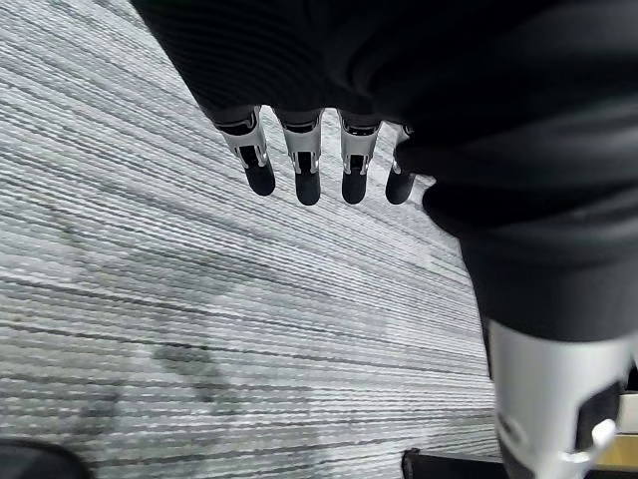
What's the depth of the spot at 200,82 in this frame?
[A] 0.255m
[B] 0.147m
[C] 0.084m
[D] 0.443m
[C]
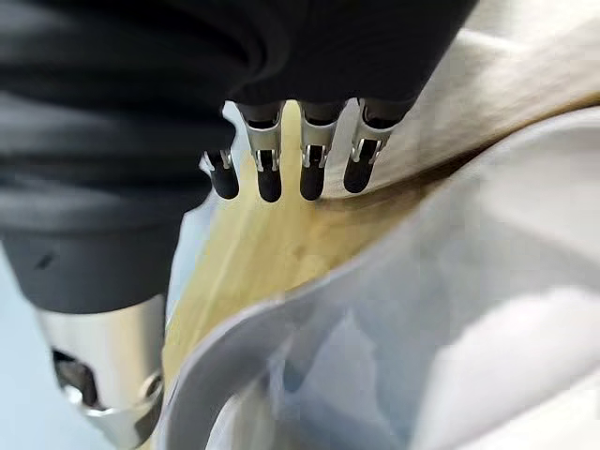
What's the depth of the spot at 536,202 in this frame?
[A] 0.156m
[B] 0.072m
[C] 0.033m
[D] 0.015m
[A]
